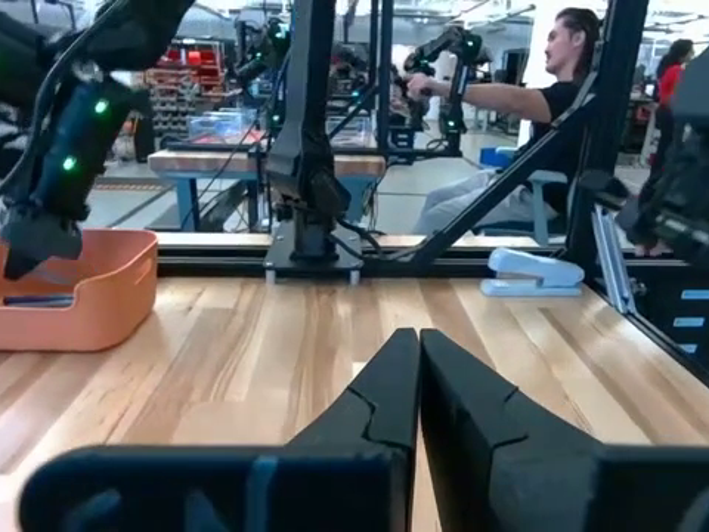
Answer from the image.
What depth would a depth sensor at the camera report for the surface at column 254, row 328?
That's 19.7 in.

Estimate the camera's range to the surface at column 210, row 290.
23.3 in or so.

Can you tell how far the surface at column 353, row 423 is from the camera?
Maybe 2.5 in.

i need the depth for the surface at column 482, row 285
The camera is 23.5 in from the surface at column 482, row 285.

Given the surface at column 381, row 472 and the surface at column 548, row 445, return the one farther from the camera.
That's the surface at column 548, row 445.

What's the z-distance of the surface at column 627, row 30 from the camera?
I'd estimate 20.6 in.

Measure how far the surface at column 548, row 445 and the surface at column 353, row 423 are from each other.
Best guess: 1.0 in.

